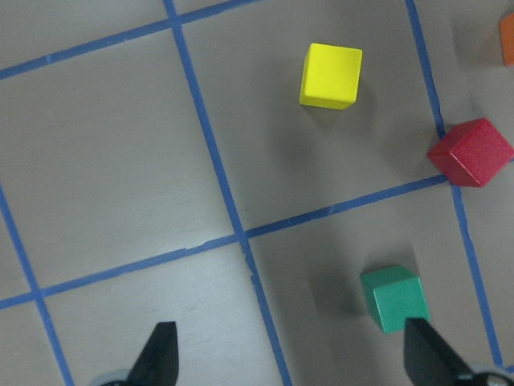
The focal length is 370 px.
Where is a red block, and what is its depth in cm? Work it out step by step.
Location: (470, 156)
Edges: (450, 131), (493, 176)
Size in pixels = √((493 − 450)² + (176 − 131)²) = 62 px
Actual size ≈ 6.3 cm
Distance = focal length × actual size ÷ size in pixels = 370 × 6.3 ÷ 62 = 37.6 cm
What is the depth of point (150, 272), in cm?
41.4
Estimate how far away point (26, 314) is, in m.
0.42
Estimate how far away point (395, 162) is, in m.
0.41
